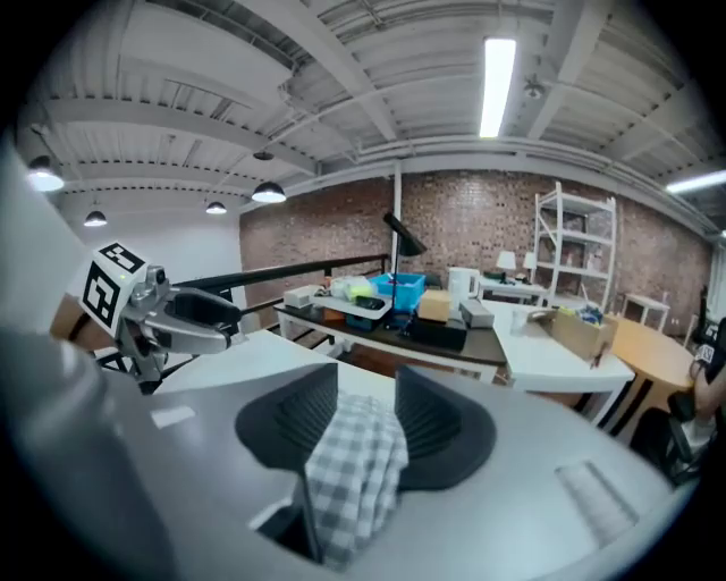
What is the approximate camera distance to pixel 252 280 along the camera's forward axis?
90.9cm

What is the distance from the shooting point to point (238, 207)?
196.96 inches

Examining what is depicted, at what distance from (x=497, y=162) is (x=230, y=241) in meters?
7.39

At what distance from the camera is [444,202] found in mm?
2357

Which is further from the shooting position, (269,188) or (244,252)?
(244,252)

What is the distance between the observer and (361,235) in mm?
3125

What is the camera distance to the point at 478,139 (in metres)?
1.52

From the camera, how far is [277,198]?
7.797ft

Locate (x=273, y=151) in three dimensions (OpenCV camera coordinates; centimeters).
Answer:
(-155.1, -224.7, 228.2)

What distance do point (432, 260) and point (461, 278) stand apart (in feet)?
5.51

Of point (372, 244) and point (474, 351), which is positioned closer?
point (474, 351)

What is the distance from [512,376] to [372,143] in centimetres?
342.8

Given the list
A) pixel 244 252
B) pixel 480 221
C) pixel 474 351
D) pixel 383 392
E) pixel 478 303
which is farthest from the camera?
pixel 244 252

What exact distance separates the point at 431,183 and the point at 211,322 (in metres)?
3.02

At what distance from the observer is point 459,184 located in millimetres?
2191

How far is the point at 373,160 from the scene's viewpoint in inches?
104.68

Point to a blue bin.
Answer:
(401, 287)

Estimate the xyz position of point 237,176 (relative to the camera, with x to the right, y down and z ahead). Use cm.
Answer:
(-323.4, -271.7, 332.7)
